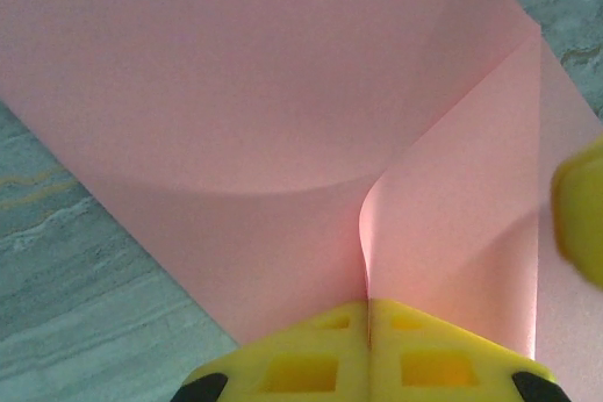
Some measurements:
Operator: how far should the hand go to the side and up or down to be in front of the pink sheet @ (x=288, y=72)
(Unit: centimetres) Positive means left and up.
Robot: (+1.6, +4.7)
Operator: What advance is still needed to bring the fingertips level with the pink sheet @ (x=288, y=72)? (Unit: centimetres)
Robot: 2.2
